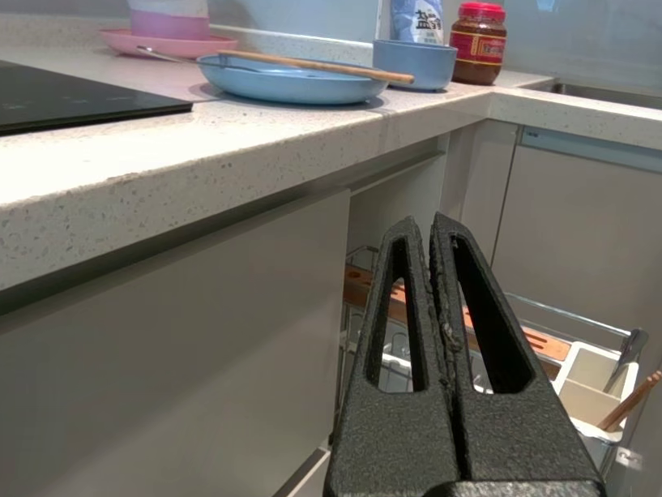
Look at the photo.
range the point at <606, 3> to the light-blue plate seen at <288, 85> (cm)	95.4
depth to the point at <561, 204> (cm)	75.9
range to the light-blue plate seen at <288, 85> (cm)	48.2
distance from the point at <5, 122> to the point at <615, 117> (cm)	67.5
